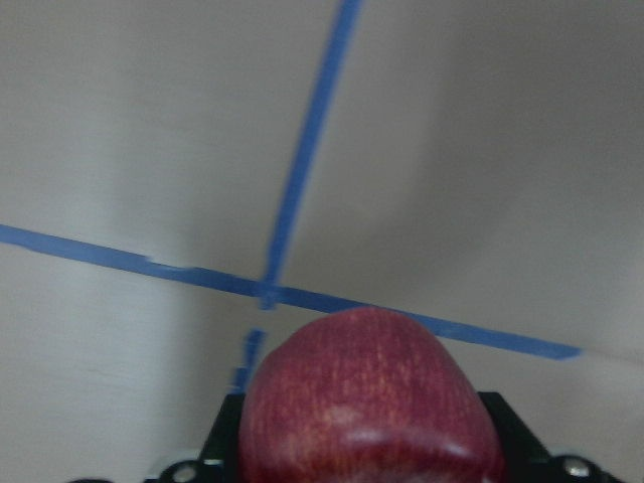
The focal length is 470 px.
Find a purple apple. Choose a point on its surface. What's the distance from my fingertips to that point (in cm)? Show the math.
Where the fingertips would meet: at (360, 410), depth ≈ 16.0 cm
Purple apple: at (360, 399), depth ≈ 12.8 cm
Forward = object depth − fingertip depth = 12.8 − 16.0 = -3.2 cm
Right of the fingertips ≈ -0.3 cm
Down from the fingertips ≈ -1.4 cm
Distance = √(forward² + right² + down²) = √((-3.2)² + (-0.3)² + (-1.4)²) = 3.5 cm
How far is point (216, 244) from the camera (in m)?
0.243
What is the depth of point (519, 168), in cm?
24.5
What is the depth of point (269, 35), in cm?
22.1
